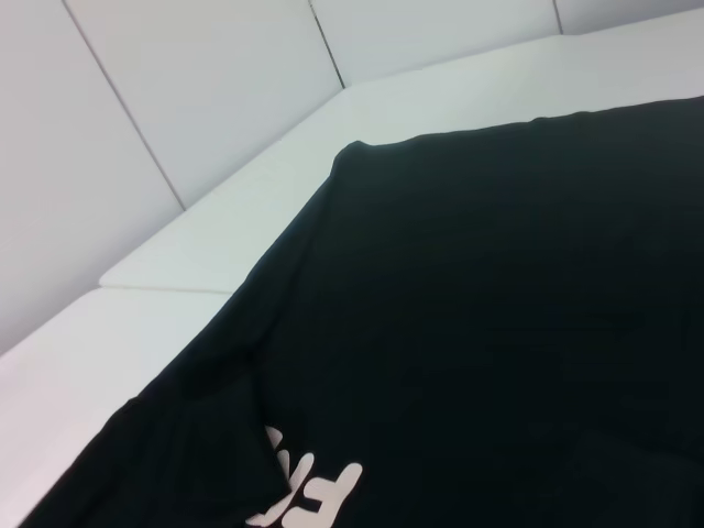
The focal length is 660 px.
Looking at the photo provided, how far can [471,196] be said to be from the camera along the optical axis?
24.02 inches

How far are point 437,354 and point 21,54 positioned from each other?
656mm

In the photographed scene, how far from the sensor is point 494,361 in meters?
0.403

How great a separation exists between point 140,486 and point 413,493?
19.8cm

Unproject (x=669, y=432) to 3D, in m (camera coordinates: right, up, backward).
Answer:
(0.144, -0.077, -0.312)

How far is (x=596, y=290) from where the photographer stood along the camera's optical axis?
0.422 meters

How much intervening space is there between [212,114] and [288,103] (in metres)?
0.147

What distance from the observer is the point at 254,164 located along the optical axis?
100.2cm

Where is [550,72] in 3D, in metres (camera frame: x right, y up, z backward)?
(0.232, 0.234, -0.809)

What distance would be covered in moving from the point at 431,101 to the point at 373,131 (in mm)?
89

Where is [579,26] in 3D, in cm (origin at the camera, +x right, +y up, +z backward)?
(29.3, 31.7, -89.2)

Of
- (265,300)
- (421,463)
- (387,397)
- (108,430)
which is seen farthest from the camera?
(265,300)

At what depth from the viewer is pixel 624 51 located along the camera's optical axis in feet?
2.521

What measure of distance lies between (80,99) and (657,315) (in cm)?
73.6

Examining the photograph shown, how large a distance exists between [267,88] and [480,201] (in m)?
0.568

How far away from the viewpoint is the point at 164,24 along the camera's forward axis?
3.029 feet

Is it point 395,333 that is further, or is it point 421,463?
point 395,333

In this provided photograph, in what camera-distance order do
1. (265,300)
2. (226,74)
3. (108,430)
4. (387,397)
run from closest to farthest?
(387,397) < (108,430) < (265,300) < (226,74)

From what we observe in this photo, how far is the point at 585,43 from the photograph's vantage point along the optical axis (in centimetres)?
84.5

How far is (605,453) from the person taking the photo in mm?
315

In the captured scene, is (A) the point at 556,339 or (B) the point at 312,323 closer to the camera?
(A) the point at 556,339

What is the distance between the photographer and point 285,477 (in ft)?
1.278

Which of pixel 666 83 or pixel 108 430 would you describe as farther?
pixel 666 83
